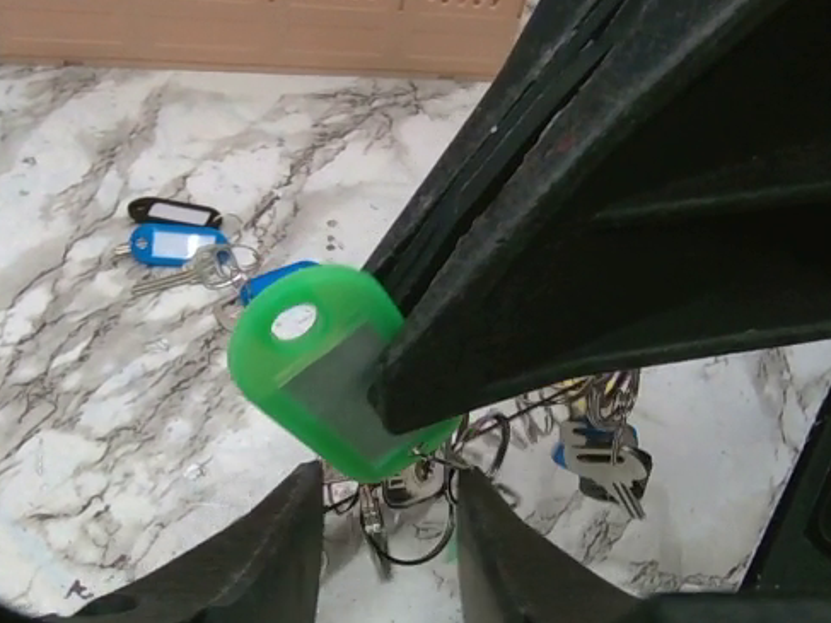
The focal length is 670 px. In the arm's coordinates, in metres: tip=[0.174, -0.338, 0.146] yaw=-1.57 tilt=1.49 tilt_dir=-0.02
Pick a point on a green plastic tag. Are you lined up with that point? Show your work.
Green plastic tag: pixel (306, 374)
Where the gripper would land if lowered vertically: (390, 480)
Gap right in the picture ≈ -0.019 m
Gap up in the picture ≈ -0.020 m (measured parallel to the ground, though from here the point appears above the landing spot)
Picture right, in the arm's axes = (cos(yaw), sin(yaw)) = (cos(-1.57), sin(-1.57)) = (0.001, -1.000)
Picture up, in the arm's axes = (-sin(yaw), cos(yaw)) = (1.000, 0.001)
Move = gap right * picture right + gap up * picture up = -0.019 * (0.001, -1.000) + (-0.020) * (1.000, 0.001) = (-0.020, 0.019) m
Goal = tip + move = (0.174, -0.338) + (-0.020, 0.019) = (0.154, -0.319) m
Distance to move = sqrt((-0.020)^2 + 0.019^2) = 0.028 m
Lined up (within 0.02 m)? 0.028 >= 0.02, so no
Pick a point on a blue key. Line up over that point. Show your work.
Blue key: pixel (166, 246)
Where the gripper would land if lowered vertically: (390, 480)
Gap right in the picture ≈ -0.103 m
Gap up in the picture ≈ 0.186 m
Picture right, in the arm's axes = (cos(yaw), sin(yaw)) = (cos(-1.57), sin(-1.57)) = (0.001, -1.000)
Picture up, in the arm's axes = (-sin(yaw), cos(yaw)) = (1.000, 0.001)
Move = gap right * picture right + gap up * picture up = -0.103 * (0.001, -1.000) + 0.186 * (1.000, 0.001) = (0.186, 0.103) m
Goal = tip + move = (0.174, -0.338) + (0.186, 0.103) = (0.360, -0.235) m
Distance to move = sqrt(0.186^2 + 0.103^2) = 0.213 m
Lined up already (within 0.02 m)? 0.213 >= 0.02, so no
